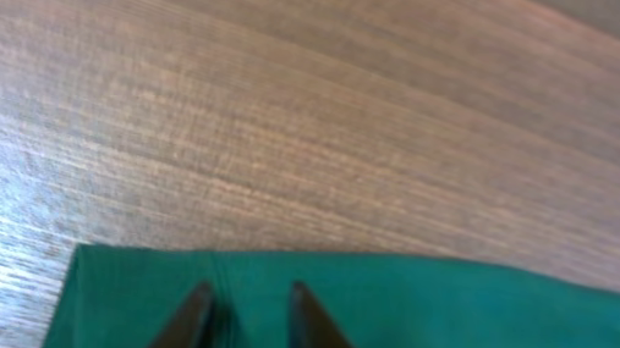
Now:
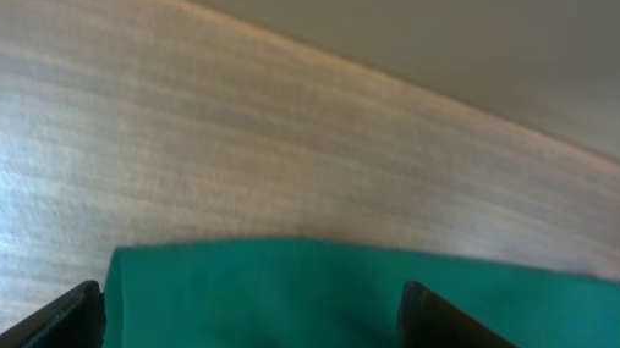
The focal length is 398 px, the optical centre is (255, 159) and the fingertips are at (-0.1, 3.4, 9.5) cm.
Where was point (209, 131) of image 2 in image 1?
[282, 52]
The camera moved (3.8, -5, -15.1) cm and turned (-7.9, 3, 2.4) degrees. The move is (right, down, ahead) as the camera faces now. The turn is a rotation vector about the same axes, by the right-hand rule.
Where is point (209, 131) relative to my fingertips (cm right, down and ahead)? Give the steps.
Same point in image 1: (282, 52)
Lens distortion: small
Without the rotation = (282, 52) rotated by (7.9, -3, -2.4) degrees = (256, -10)
Disparity in y = -10 - 131 = -141 px
Pixels from centre = -10 - 159 = -169 px
Depth = (focal length × move down - pixels from centre × move ahead) / disparity = (398 × (-5) - (-169) × (-15.1)) / (-141) = (-1990 - 2551.9) / (-141) = -4541.9 / (-141) = 32.2 cm
Right of the camera = (x - centre x) × depth / focal length = (209 - 255) × 32.2 / 398 = -3.7 cm
Down from the camera = (y - centre y) × depth / focal length = (131 - 159) × 32.2 / 398 = -2.3 cm
From the fingertips = (right, down, depth) - fingertips = (-3.7, -2.3, 32.2) - (-0.1, 3.4, 9.5) = (-3.6, -5.7, 22.7) cm
If I closed now, would that point be between the fingertips? no
